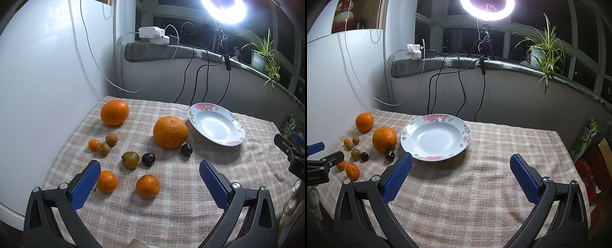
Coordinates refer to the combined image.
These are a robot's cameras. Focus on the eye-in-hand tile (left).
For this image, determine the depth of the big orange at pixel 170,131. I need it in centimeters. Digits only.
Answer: 22.6
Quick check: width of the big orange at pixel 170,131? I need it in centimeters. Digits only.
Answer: 7.2
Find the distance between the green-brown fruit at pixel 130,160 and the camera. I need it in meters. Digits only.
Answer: 0.200
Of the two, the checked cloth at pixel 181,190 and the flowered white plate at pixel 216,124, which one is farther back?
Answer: flowered white plate
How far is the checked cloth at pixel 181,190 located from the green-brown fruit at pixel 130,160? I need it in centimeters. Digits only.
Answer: 10.5
